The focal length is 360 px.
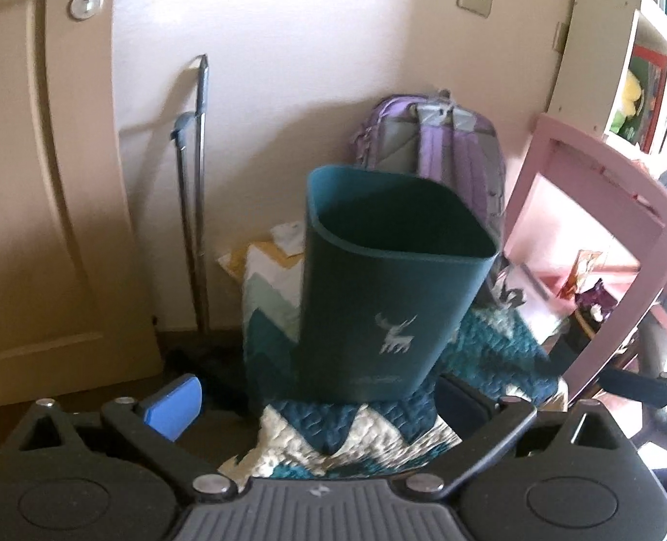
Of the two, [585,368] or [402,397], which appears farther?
[585,368]

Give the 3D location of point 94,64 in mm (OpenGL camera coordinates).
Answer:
(-378, 341, -419)

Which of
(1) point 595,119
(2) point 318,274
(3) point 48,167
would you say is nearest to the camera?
(2) point 318,274

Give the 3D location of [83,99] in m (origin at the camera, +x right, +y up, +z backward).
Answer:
(-0.408, 0.292, -0.445)

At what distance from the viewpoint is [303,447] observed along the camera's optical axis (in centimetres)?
46.8

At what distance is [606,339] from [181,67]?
0.996m

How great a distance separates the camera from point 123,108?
1.888 feet

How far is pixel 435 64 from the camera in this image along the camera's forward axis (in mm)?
660

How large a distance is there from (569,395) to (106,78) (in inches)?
44.21

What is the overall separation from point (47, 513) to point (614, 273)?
1.786 m

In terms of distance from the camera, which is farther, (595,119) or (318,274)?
(595,119)

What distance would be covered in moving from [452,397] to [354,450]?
44.0cm

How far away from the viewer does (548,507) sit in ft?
0.149

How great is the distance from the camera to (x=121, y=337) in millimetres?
782

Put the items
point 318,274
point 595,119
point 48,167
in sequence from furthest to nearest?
point 595,119 > point 48,167 > point 318,274

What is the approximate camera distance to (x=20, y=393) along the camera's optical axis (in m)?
0.690

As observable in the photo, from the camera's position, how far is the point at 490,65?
0.670m

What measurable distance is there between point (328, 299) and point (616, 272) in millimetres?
1546

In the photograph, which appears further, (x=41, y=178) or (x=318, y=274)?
(x=41, y=178)

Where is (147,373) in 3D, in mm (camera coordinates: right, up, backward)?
(-523, -287, -896)

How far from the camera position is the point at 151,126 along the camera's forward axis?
618mm

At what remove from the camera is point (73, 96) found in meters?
0.432

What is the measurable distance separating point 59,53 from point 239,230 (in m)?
0.561
